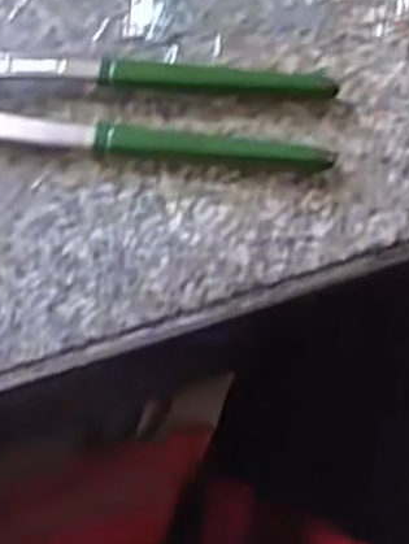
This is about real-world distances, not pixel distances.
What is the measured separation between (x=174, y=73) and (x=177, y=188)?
4.9cm

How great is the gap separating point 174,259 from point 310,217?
0.194 feet

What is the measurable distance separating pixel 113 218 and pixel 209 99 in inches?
2.63

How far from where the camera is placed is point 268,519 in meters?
0.613

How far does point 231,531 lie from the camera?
1.859 feet

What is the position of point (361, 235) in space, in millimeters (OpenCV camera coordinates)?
(64, -15, 412)

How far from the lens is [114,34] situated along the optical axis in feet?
1.364

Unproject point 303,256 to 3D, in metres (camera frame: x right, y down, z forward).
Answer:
(0.040, -0.007, 0.407)

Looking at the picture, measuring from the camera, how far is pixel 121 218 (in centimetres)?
40.3

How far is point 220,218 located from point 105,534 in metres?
0.571

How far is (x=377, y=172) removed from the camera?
1.371 feet

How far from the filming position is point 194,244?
1.326 feet

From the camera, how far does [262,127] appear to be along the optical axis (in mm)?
417

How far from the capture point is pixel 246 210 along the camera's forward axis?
1.340 feet

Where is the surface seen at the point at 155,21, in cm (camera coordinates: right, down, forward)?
(-2.1, -10.8, 41.8)

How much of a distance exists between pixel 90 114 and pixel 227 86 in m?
0.060

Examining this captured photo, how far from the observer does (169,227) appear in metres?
0.404
